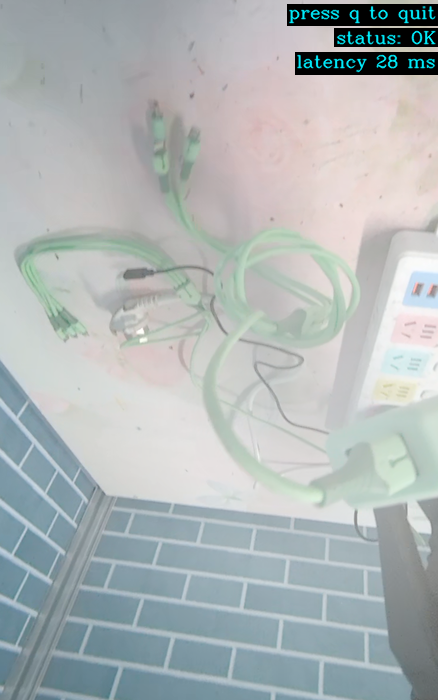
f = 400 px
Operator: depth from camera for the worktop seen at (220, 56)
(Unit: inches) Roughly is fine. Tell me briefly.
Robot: About 8 inches.
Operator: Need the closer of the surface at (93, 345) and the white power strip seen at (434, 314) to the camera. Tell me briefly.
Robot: The white power strip seen at (434, 314) is closer to the camera.
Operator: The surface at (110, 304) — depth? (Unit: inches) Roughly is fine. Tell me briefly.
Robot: Estimated at 15 inches.
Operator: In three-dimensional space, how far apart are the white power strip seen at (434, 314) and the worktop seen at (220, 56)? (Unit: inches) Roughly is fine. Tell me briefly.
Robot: About 8 inches apart.
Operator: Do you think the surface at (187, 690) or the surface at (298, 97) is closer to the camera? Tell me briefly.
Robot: That's the surface at (298, 97).
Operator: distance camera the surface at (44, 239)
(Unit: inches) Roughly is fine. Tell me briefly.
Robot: I'd say 14 inches.
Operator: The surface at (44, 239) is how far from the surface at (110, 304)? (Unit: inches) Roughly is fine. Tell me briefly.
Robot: Roughly 3 inches.
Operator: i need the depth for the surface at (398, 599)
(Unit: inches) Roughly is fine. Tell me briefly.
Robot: Depth: 6 inches.
